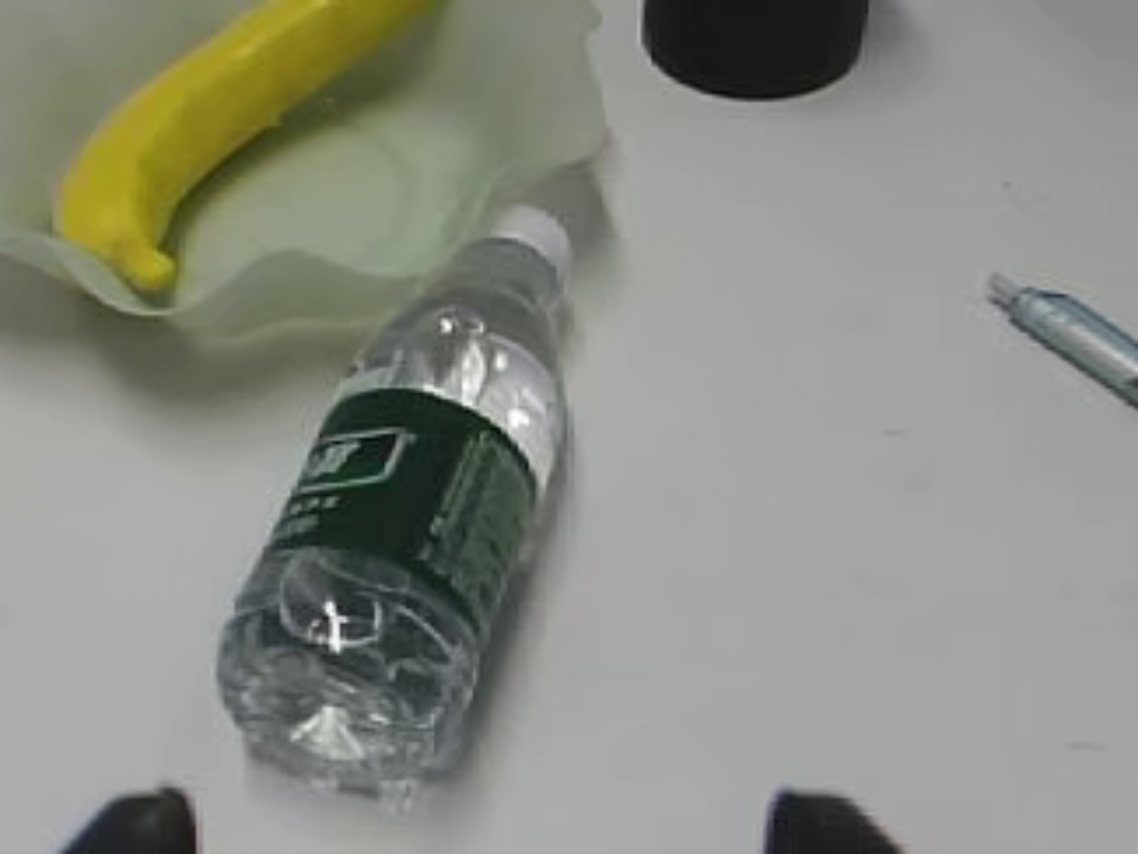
Prompt: Seen from the camera, does the bottle appear farther or closer than the banana?
Response: closer

Prompt: Image question: is the banana up or down from the bottle?
Response: up

Prompt: Does the bottle measure less than 100 millimetres in width?
Response: Yep

Prompt: Without touching the camera, which way should the bottle be moved sideways so that it's centred horizontally in the frame?
Response: right

Prompt: what sideways direction should the banana move in to be centred in the image horizontally?
Response: right

